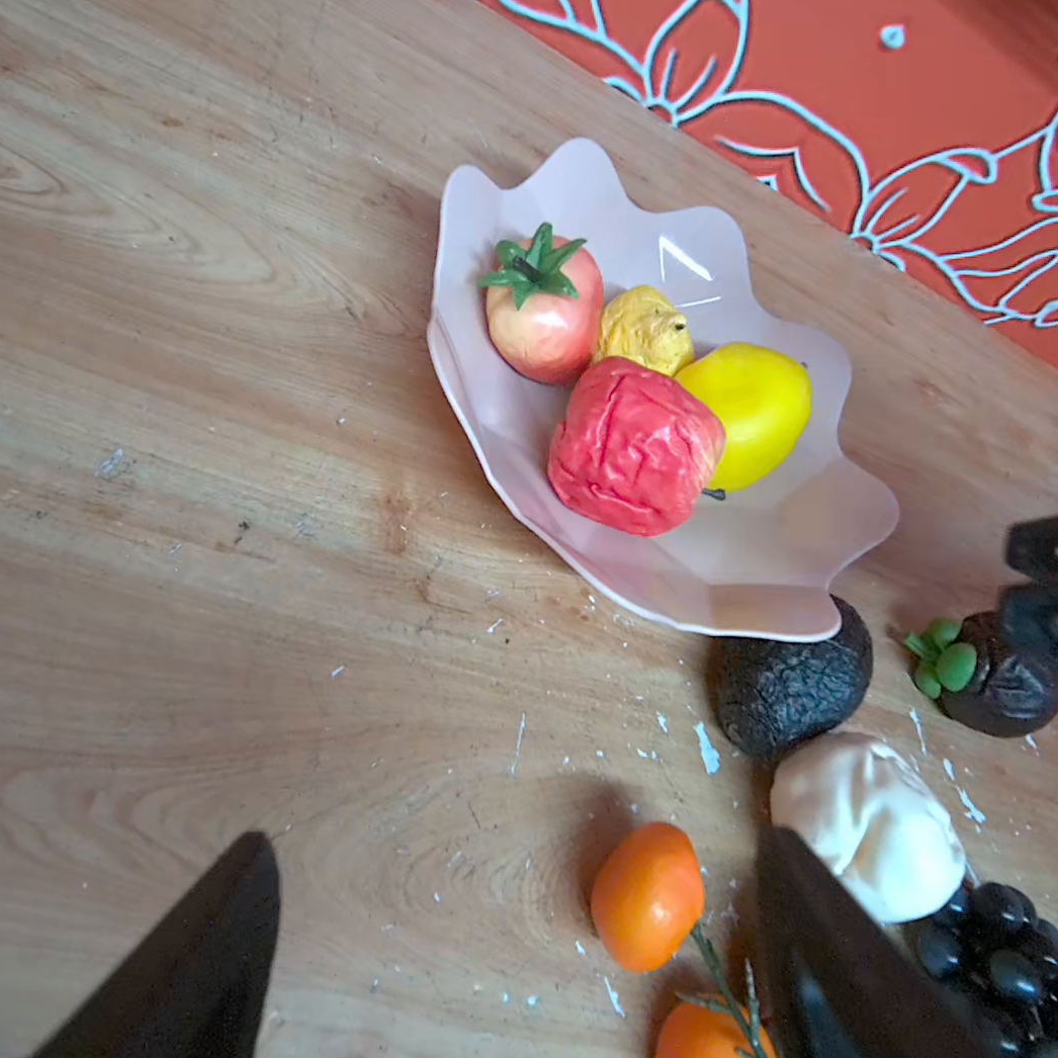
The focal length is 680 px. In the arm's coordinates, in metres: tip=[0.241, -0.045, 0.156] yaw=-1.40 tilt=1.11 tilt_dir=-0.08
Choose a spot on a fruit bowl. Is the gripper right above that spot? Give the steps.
Fruit bowl: pixel (743, 567)
Where the gripper would land: (290, 910)
Gap right in the picture ~ 0.179 m
Gap up in the picture ~ 0.132 m
Picture right, in the arm's axes = (cos(yaw), sin(yaw)) = (cos(-1.40), sin(-1.40)) = (0.170, -0.985)
Picture up, in the arm's axes = (-sin(yaw), cos(yaw)) = (0.985, 0.170)
Move = gap right * picture right + gap up * picture up = 0.179 * (0.170, -0.985) + 0.132 * (0.985, 0.170) = (0.160, -0.154) m
New position = tip + move = (0.241, -0.045) + (0.160, -0.154) = (0.401, -0.199) m
Distance to move = sqrt(0.160**2 + (-0.154)**2) = 0.222 m
Lined up (within 0.02 m)? 0.222 >= 0.02, so no
